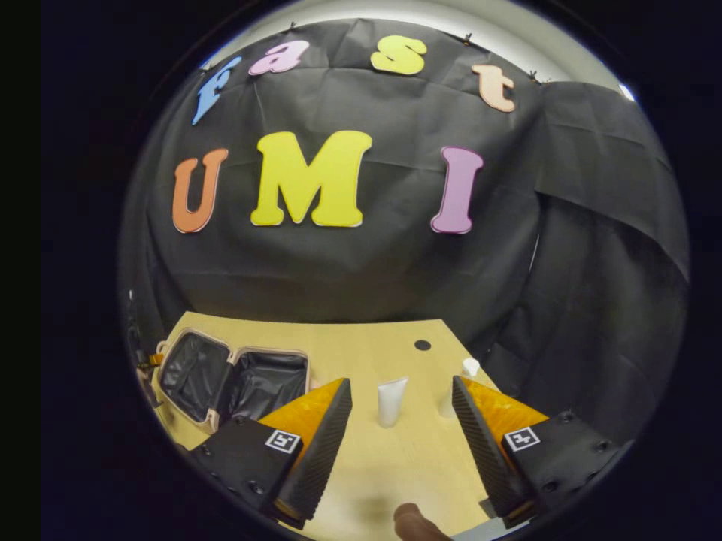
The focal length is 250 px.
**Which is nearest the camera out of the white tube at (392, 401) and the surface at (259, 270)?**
The white tube at (392, 401) is nearer the lens.

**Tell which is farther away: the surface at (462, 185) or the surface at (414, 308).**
The farther one is the surface at (414, 308).

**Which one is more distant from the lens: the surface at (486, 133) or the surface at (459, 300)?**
the surface at (459, 300)

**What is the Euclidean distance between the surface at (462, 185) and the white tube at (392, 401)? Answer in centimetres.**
Best guess: 70.7 cm.

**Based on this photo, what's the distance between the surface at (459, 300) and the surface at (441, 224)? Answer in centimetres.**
approx 34.6 cm

